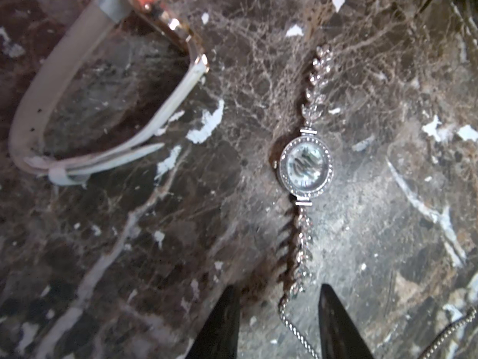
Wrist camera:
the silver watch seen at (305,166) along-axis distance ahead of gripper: 4 centimetres.
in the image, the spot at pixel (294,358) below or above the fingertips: Below.
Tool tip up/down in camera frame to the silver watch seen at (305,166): Up.
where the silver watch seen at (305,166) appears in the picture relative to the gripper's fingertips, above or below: Above.
